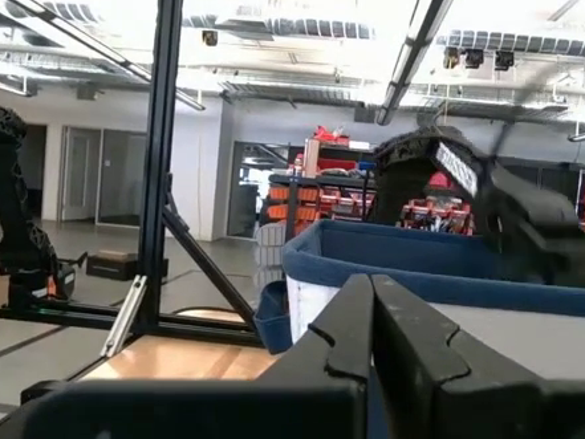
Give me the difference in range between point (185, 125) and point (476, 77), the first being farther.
1.00m
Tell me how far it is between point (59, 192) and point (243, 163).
2.16m
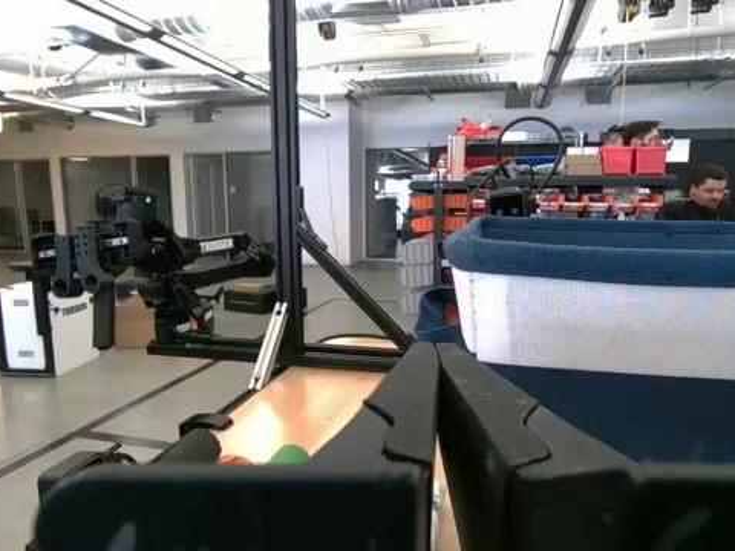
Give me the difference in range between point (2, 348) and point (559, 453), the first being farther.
3.04m
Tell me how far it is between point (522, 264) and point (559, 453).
0.10m
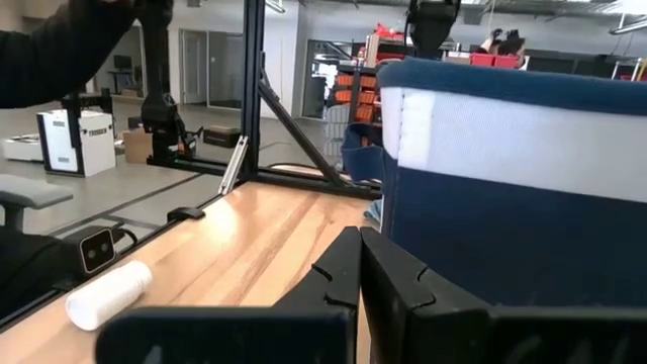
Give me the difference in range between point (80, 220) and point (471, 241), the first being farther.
2.10m
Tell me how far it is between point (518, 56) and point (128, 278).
2.33m
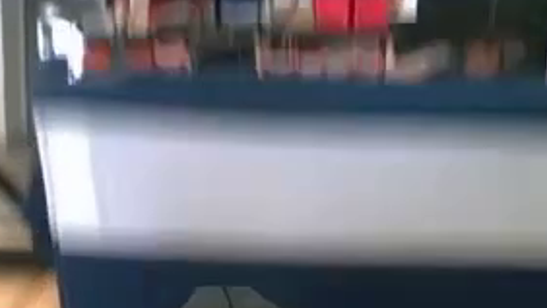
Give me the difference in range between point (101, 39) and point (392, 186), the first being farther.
2.50m
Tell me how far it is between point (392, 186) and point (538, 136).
0.03m
